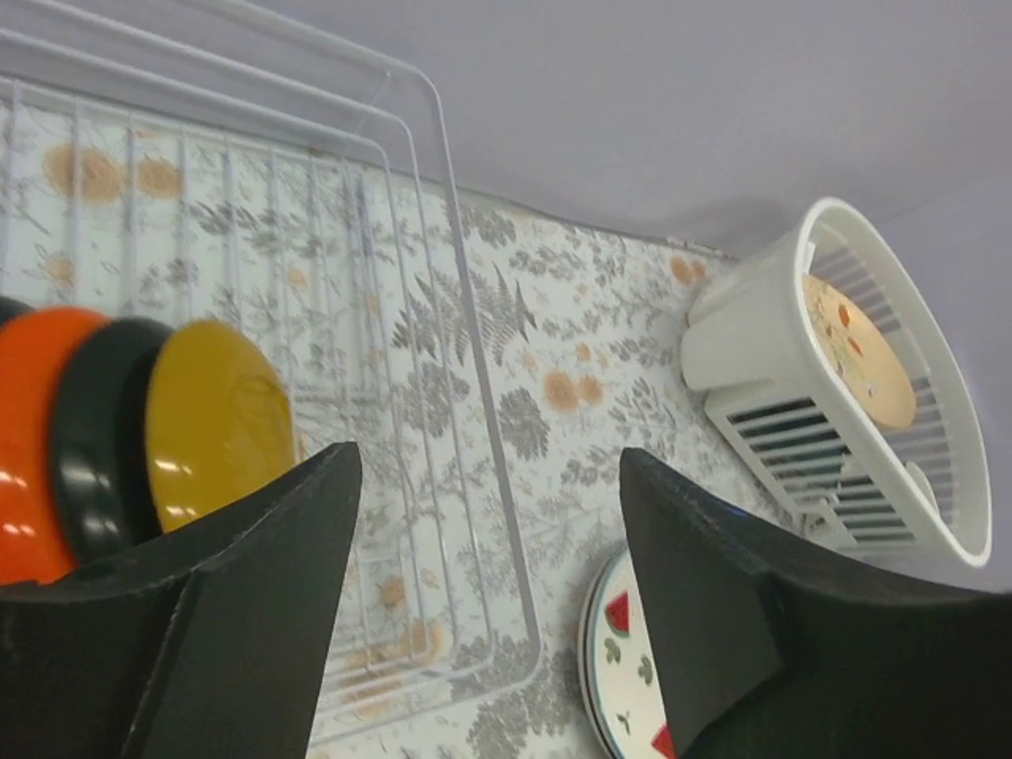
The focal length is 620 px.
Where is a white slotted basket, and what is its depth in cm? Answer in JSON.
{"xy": [908, 490], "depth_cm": 58.2}
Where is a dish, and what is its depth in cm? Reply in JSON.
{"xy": [219, 441], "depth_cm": 27.1}
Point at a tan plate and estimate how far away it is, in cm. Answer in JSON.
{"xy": [859, 351], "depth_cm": 72.0}
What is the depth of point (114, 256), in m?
0.366
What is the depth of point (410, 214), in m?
0.518
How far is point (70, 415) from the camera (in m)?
0.238
